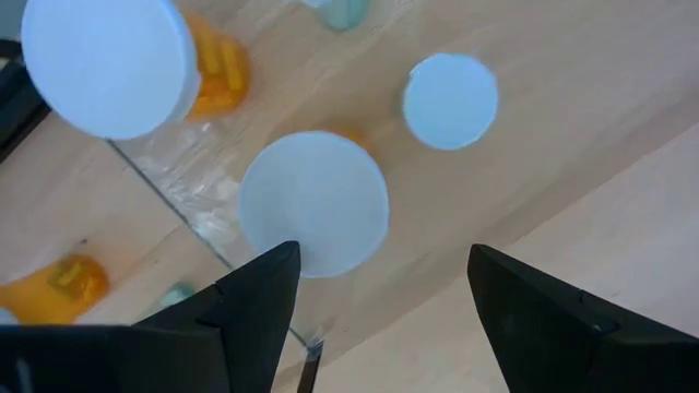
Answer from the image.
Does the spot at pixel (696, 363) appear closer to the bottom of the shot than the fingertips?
yes
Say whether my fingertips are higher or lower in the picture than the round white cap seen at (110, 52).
lower
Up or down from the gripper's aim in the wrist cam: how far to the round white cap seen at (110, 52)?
up 6.0 cm
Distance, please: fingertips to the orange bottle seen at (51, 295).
22.9 cm
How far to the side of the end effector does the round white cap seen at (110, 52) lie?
left 7.5 cm
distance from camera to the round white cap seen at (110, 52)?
9.3 cm
